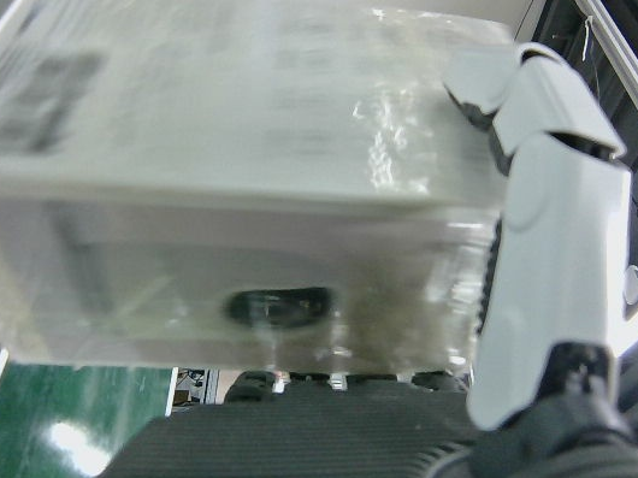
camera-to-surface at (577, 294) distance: 69 millimeters.
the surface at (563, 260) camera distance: 71 millimeters.
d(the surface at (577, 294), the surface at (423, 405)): 37 millimeters.
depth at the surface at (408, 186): 111 millimeters.
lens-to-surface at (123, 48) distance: 139 millimeters.
